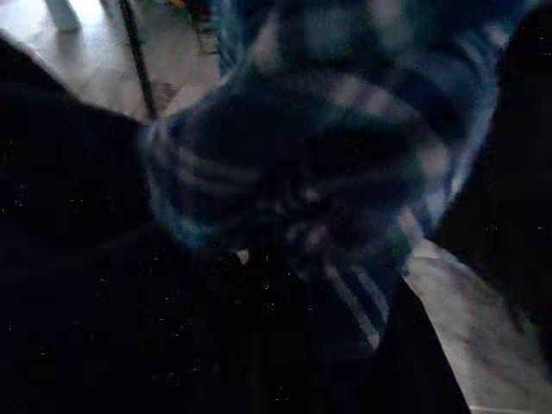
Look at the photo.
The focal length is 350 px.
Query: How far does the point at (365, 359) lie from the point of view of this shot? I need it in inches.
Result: 2.4 in
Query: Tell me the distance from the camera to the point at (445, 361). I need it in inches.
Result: 2.4 in
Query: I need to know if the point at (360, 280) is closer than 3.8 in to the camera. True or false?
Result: true
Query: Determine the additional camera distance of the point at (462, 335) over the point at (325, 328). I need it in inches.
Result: 25.0 in
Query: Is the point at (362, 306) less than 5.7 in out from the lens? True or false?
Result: true
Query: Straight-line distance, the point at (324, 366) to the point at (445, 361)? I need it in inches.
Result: 0.8 in
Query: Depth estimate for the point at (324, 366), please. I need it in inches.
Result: 2.4 in
